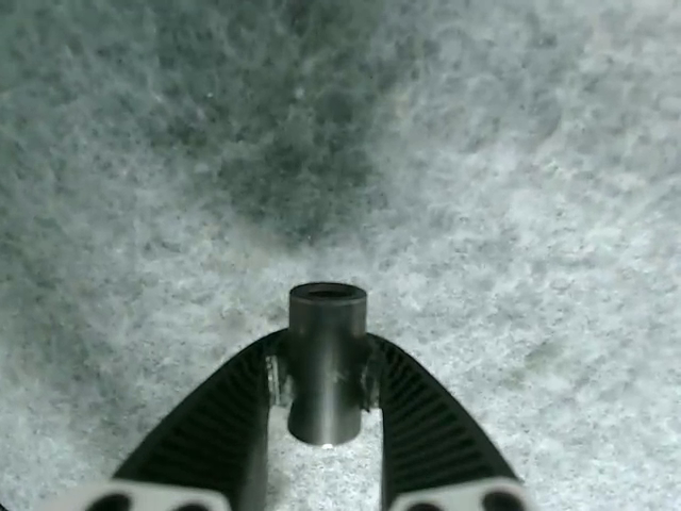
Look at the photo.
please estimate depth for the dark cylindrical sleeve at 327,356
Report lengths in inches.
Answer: About 4.3 inches.
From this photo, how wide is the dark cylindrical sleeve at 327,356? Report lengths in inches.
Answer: About 0.7 inches, judging by the image.
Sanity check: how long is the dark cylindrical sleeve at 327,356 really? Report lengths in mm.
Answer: I'd put the dark cylindrical sleeve at 327,356 at 37 millimetres.
